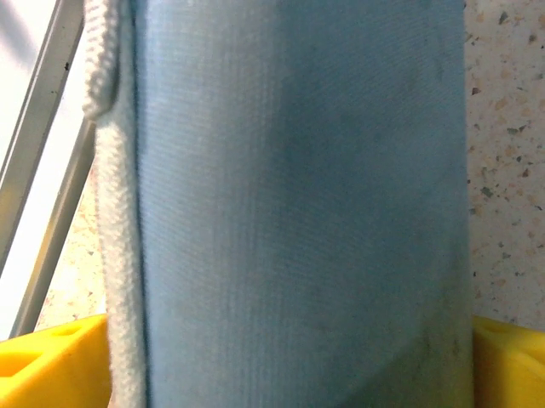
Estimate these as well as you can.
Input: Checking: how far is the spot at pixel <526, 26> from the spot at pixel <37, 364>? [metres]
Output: 0.153 metres.
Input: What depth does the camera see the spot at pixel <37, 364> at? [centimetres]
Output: 6.5 centimetres.
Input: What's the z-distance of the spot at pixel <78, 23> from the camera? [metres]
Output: 0.098 metres.
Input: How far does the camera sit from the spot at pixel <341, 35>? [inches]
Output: 2.4 inches.
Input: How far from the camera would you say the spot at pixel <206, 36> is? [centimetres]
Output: 5.2 centimetres.
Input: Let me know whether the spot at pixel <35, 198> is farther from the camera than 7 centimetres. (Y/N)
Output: Y.
